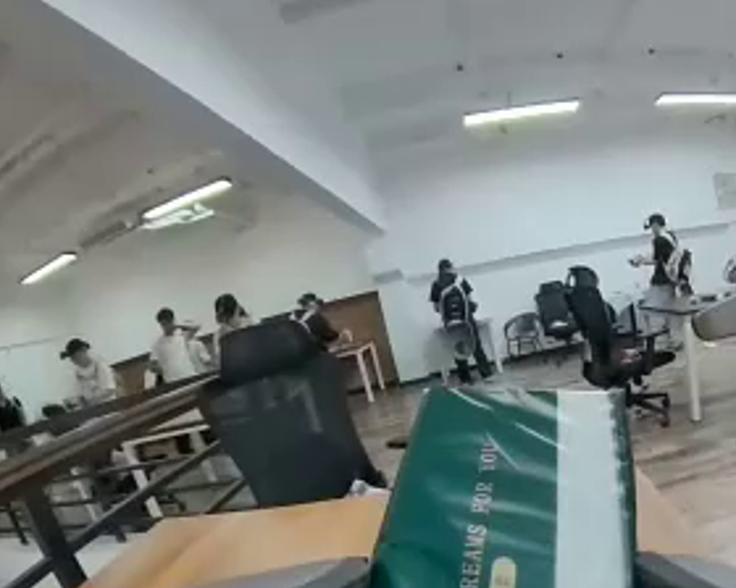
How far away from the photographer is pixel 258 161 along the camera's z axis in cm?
253.0

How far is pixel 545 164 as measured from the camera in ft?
16.360

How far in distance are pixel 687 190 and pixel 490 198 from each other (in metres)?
2.890

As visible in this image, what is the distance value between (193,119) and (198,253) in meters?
4.398

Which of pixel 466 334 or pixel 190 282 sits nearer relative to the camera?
pixel 466 334

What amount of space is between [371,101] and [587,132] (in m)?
2.883

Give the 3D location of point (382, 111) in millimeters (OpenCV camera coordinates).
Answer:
(88, -2054, 4506)

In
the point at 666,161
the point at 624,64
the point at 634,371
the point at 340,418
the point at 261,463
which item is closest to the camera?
the point at 261,463

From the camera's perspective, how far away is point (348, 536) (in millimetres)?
568

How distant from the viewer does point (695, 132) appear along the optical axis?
4.434m

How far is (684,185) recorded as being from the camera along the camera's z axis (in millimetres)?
4473

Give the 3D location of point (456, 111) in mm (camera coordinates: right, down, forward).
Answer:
(953, -2241, 4692)

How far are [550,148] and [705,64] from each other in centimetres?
226.5

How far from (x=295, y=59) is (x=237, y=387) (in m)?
2.866

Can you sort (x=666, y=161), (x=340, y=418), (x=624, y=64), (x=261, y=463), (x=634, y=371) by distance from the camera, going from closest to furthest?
(x=261, y=463)
(x=340, y=418)
(x=634, y=371)
(x=624, y=64)
(x=666, y=161)

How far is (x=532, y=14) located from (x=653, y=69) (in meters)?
1.909

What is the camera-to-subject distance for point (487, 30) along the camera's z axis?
11.293 feet

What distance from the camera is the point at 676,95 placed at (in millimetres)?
3670

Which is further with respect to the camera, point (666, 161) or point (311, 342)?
point (666, 161)

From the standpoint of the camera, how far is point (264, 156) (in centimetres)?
246.6

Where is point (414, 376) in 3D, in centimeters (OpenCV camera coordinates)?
(60.4, 113.4, 542.6)

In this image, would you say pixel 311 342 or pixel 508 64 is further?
pixel 508 64

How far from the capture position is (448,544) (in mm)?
83
